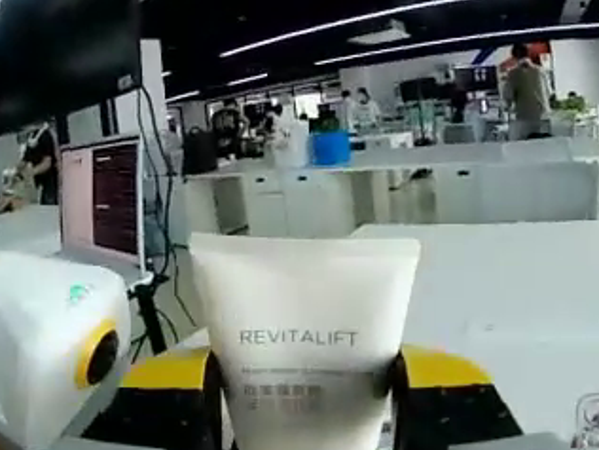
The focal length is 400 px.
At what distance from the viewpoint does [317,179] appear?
2847 millimetres

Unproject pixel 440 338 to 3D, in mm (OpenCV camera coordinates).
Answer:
(217, 182, 579)

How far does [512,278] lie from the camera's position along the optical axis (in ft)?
2.36

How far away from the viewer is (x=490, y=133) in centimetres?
370.2

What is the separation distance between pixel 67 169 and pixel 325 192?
7.181 ft

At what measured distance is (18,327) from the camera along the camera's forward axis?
97 mm

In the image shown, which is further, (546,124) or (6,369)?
(546,124)

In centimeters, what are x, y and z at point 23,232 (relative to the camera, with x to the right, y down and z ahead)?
(-152.4, 9.3, 183.4)

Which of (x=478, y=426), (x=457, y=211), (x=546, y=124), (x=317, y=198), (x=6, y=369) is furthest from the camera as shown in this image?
(x=546, y=124)

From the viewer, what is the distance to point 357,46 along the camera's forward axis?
5082 mm

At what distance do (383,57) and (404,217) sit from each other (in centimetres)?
273.0

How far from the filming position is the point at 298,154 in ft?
10.14

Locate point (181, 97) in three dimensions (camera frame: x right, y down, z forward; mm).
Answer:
(-1754, -1827, 5462)

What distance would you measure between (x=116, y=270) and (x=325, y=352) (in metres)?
0.66

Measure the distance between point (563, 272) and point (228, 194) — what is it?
3579mm

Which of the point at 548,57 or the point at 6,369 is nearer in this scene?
the point at 6,369

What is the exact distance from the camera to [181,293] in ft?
9.24

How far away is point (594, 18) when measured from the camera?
3.93 metres

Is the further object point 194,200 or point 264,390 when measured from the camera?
point 194,200

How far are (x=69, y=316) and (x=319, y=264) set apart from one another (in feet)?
0.26

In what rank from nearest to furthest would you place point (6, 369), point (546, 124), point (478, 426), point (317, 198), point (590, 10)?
point (478, 426) → point (6, 369) → point (317, 198) → point (546, 124) → point (590, 10)

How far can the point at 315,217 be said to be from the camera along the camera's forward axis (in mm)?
2935

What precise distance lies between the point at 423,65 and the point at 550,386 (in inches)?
213.19
